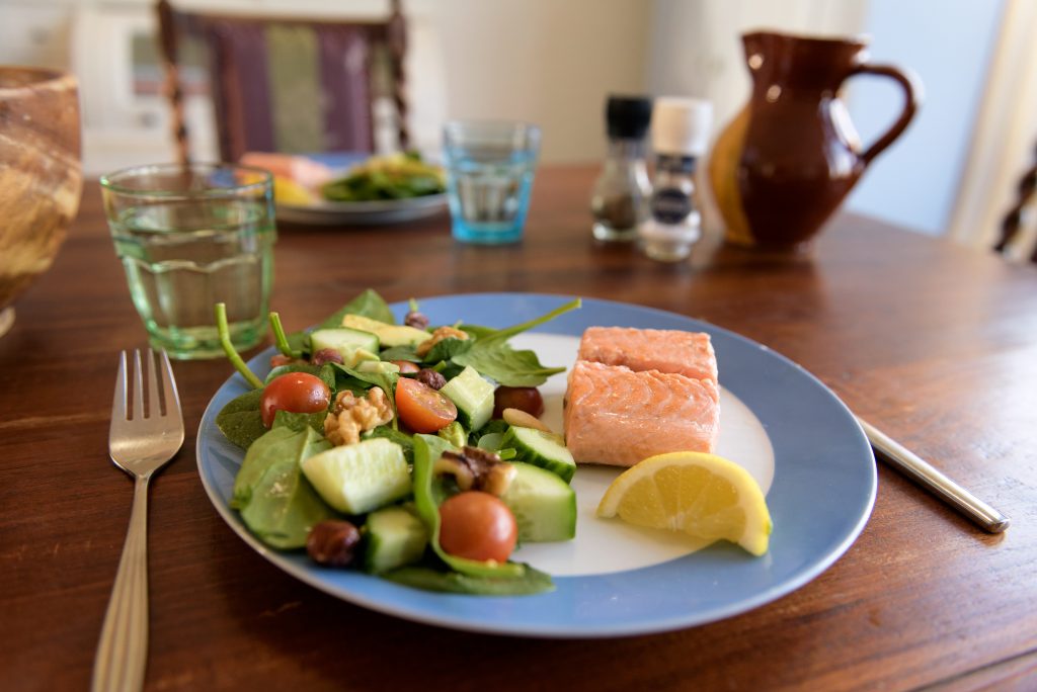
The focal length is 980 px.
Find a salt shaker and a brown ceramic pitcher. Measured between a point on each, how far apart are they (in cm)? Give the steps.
Salt shaker: at (675, 177), depth ≈ 76.3 cm
Brown ceramic pitcher: at (794, 140), depth ≈ 76.1 cm
Gap in the image plane ≈ 9.7 cm
Depth gap = 76.3 − 76.1 = 0.2 cm
Straight-line distance = √(gap in the image plane² + depth gap²) = √(9.7² + 0.2²) = 9.7 cm
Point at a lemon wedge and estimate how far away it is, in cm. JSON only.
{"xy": [693, 500], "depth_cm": 43.4}
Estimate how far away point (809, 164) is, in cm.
75.9
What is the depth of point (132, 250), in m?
0.566
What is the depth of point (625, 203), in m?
0.824
